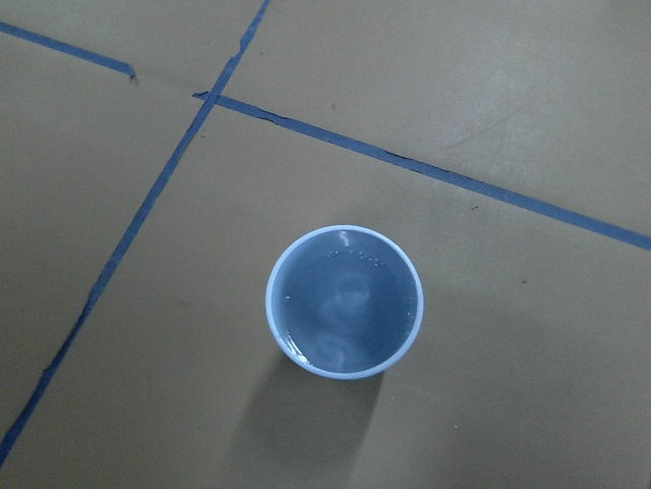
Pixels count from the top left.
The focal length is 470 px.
Checking the spot at column 498, row 51 against the spot at column 548, row 452, the farther from the camera turns out to be the spot at column 498, row 51.
The distance between the lens and the pale blue cup at column 345, row 302 is 31.5 cm.
Seen from the camera, the spot at column 167, row 80 lies at a depth of 41.8 cm.
The spot at column 336, row 100 lies at roughly 39.6 cm from the camera.
